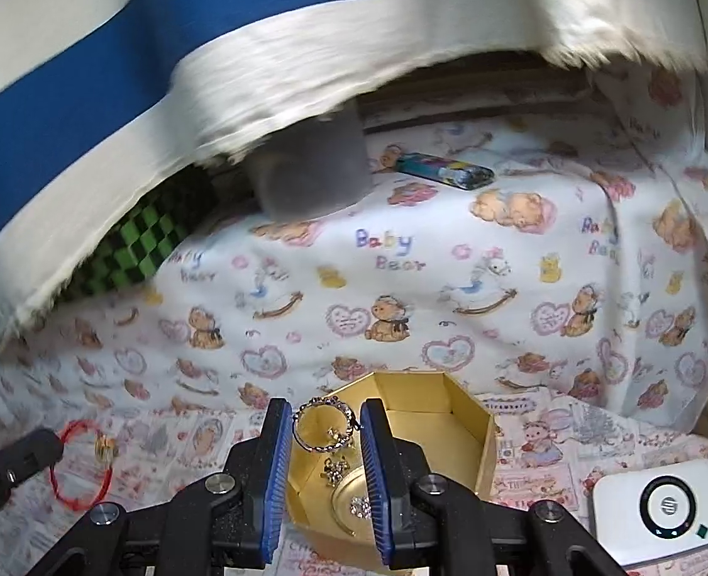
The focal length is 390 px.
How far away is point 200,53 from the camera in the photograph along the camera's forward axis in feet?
0.40

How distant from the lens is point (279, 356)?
0.27 metres

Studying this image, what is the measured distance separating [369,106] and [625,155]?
19.8 cm

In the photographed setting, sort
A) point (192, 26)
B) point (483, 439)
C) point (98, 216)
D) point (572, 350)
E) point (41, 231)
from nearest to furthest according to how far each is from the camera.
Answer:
point (192, 26) < point (41, 231) < point (98, 216) < point (483, 439) < point (572, 350)

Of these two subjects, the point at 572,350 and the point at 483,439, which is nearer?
the point at 483,439

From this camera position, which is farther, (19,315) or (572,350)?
(572,350)

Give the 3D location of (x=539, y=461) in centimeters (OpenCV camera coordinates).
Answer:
(11.7, 10.4, 20.1)

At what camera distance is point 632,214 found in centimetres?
17.1

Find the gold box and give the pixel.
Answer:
(432, 450)

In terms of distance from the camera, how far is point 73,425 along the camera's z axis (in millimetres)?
317

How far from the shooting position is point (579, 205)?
18.3 centimetres

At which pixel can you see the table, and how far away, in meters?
(514,525), 0.065 meters

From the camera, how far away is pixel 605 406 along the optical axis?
22.5 centimetres

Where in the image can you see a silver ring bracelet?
(323, 430)

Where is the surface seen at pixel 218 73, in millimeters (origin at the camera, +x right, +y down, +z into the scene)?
(-51, -84, 127)

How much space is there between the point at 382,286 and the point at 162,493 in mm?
222

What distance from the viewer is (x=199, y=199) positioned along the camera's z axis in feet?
0.97

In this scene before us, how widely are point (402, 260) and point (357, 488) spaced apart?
0.453ft

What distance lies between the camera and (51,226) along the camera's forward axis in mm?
156

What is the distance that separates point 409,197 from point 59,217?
0.645 ft
